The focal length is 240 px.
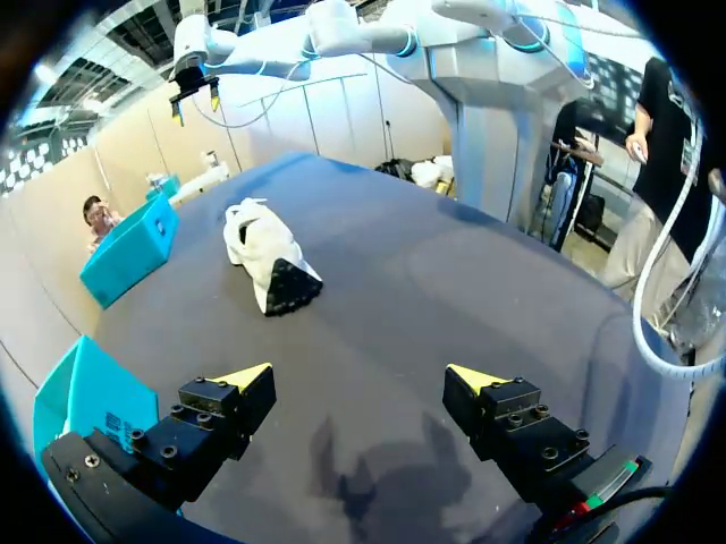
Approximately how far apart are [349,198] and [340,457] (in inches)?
19.57

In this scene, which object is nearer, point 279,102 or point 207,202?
point 207,202

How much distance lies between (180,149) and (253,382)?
2.67 m

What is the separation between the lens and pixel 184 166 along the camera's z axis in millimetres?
1736

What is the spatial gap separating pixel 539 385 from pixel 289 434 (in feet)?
0.83

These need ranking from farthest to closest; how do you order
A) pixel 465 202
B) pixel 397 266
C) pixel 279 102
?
pixel 279 102, pixel 465 202, pixel 397 266

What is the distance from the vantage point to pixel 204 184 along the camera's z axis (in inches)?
61.07

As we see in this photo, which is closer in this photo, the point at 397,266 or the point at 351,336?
the point at 351,336

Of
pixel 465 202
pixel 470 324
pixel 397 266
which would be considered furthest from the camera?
pixel 465 202

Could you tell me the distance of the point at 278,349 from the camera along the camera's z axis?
26.2 centimetres

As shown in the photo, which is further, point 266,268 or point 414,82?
point 414,82

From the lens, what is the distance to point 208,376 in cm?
23.9

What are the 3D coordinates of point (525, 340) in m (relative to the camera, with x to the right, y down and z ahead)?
(0.186, 0.071, 0.218)

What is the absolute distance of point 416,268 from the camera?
13.04 inches

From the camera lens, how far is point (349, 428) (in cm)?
18.7

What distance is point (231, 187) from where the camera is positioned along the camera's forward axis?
85.4 centimetres

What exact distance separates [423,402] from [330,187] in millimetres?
565

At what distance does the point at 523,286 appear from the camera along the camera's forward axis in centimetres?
27.3

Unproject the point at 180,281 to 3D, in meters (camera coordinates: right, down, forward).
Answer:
(-0.381, 0.009, 0.404)

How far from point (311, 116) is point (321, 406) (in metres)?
2.47

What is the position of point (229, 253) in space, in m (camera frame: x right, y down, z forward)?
(-0.248, -0.046, 0.404)

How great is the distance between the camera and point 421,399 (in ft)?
0.65

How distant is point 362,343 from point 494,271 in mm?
209
